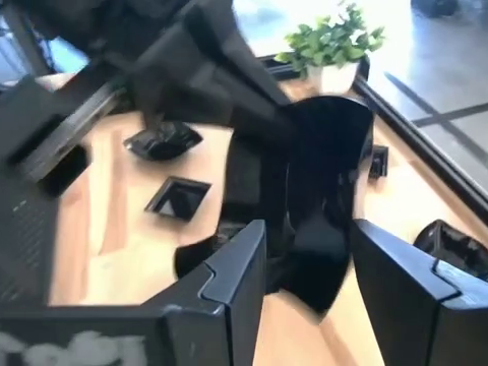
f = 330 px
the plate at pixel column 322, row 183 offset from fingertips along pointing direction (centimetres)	5.0
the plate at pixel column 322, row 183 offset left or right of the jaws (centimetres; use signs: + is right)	+0.7
